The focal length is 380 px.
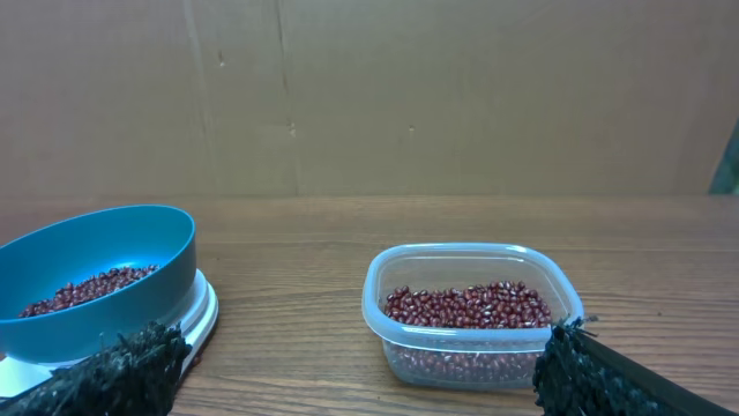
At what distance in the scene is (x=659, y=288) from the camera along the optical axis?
388 mm

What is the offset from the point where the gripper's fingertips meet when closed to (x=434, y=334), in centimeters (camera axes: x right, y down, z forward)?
(4.6, 5.1, 15.5)

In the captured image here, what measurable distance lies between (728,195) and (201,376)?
0.769 metres

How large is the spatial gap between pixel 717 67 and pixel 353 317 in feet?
1.994

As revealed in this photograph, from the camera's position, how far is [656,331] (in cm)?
33.5

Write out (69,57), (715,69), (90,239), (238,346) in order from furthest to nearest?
(69,57)
(715,69)
(90,239)
(238,346)

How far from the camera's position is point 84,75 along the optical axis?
23.82 inches

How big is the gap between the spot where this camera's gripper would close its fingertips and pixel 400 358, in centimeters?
20.0

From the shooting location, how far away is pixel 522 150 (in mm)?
593

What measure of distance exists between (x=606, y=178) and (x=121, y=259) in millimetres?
683

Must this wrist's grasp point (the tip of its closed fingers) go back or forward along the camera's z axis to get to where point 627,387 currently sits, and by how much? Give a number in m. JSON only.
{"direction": "back", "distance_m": 0.028}

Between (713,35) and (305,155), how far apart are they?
603 millimetres

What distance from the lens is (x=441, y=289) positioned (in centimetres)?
35.3

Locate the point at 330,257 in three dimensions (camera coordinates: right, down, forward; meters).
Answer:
(-0.044, 0.064, 0.472)

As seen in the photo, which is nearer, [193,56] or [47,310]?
[47,310]

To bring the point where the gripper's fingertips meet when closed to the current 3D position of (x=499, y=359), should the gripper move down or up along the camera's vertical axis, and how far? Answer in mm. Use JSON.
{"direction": "down", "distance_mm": 70}

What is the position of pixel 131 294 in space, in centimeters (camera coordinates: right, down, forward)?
(-16.5, 6.2, 26.1)

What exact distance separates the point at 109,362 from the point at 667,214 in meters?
0.676

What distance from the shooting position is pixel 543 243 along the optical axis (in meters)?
0.480

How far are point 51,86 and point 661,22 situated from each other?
932 millimetres

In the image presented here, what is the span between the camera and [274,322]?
0.369m

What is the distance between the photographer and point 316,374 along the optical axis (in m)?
0.310

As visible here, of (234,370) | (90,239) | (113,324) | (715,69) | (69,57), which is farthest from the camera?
(69,57)

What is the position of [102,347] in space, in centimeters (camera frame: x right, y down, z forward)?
(-18.3, 9.8, 25.8)

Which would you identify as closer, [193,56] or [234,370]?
[234,370]

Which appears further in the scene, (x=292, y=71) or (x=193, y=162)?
(x=193, y=162)

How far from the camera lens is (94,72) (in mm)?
601
